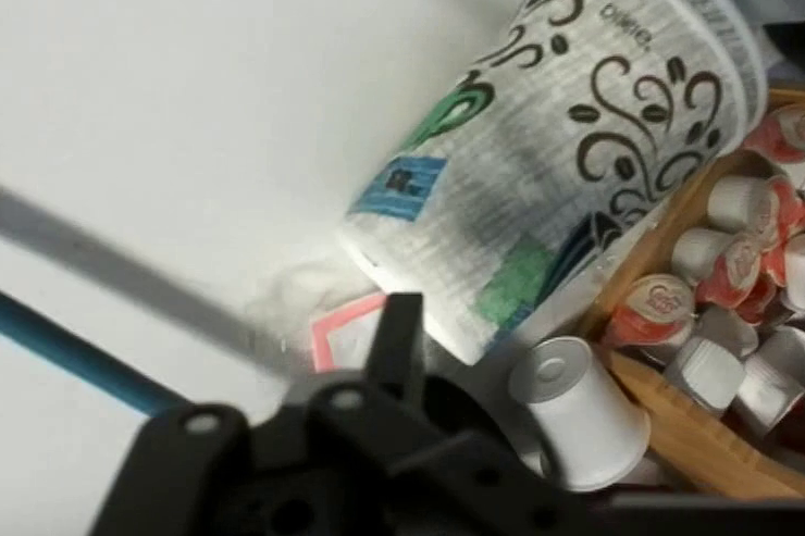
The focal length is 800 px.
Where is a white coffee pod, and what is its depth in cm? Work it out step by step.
Location: (595, 426)
Edge pixels: (524, 354), (625, 474)
Span in pixels = sqrt((625 - 524)^2 + (474 - 354)^2) = 157 px
Physical span ≈ 6.1 cm
Depth = focal length * physical span / span in pixels = 800 * 6.1 / 157 = 31.1 cm
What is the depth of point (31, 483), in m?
0.221
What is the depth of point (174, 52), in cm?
21.6
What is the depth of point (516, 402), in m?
0.316
